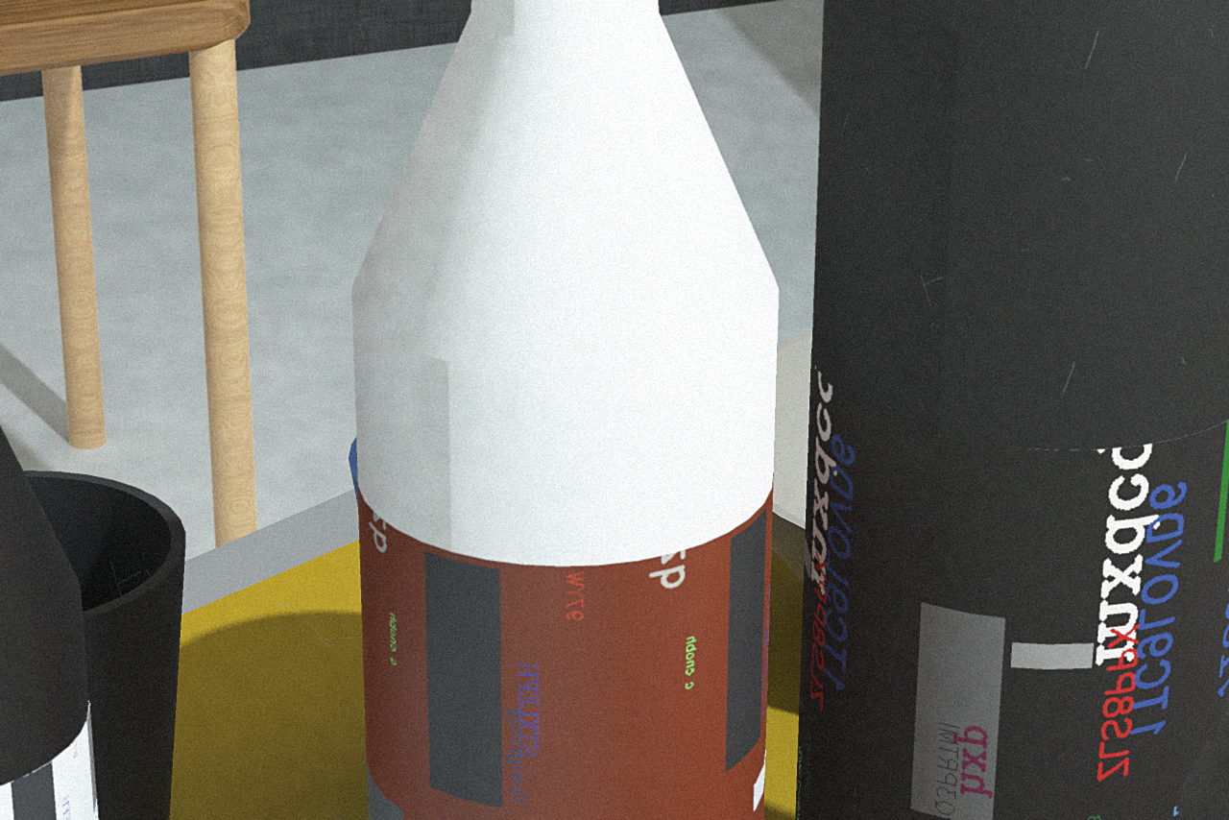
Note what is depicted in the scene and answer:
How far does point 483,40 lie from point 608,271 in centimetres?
4.5

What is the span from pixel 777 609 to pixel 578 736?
0.969 feet

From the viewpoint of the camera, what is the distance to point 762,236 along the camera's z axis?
109.66 inches

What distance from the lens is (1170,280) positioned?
0.56m

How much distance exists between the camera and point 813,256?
2.74m

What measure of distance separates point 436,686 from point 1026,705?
0.12 m

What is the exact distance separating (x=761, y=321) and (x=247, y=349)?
145.3cm

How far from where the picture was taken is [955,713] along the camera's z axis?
1.942 feet

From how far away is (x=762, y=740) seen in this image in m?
0.58

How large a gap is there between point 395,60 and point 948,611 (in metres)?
2.71

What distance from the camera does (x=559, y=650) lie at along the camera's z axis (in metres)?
0.54

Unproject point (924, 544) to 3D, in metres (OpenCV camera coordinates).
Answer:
(0.058, 0.025, 0.581)

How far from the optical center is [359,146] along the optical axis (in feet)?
9.84

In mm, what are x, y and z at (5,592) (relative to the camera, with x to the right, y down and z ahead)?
(-104, 31, 530)

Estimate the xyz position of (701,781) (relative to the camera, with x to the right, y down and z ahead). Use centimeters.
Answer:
(1.6, 6.7, 56.2)

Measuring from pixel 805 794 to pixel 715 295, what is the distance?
0.15 meters

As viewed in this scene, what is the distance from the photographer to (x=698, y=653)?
0.55 m

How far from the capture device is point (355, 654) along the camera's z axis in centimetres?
81.4
